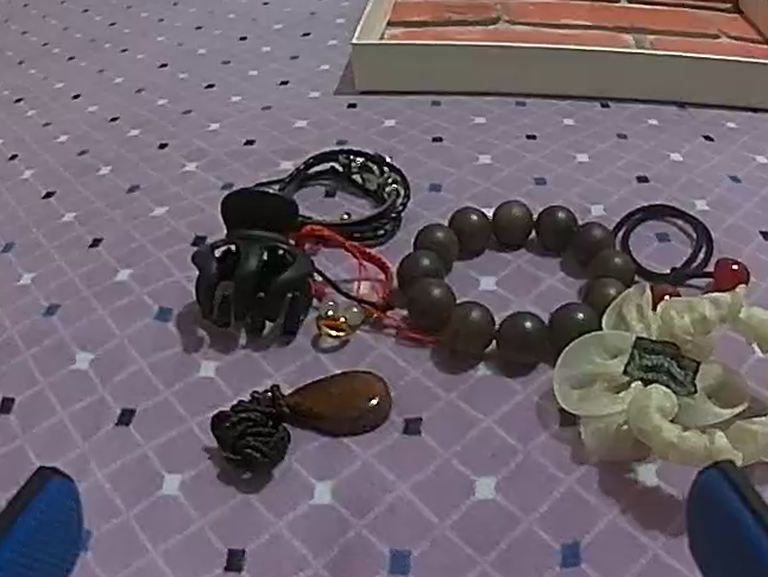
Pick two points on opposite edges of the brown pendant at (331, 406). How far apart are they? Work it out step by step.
Physical size ≈ 3.7 cm
Edges: (287, 416), (390, 395)
Size in the image = √((390 - 287)² + (416 - 395)²) = 105 px
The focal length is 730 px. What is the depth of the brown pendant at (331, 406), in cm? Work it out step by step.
Distance = focal length · physical size / size in the image = 730 · 3.7 / 105 = 25.7 cm
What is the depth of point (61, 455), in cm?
23.9
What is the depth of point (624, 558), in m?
0.200
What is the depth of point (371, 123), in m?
0.430
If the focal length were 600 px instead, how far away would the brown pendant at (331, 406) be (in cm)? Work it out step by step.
Distance = focal length · physical size / size in the image = 600 · 3.7 / 105 = 21.1 cm
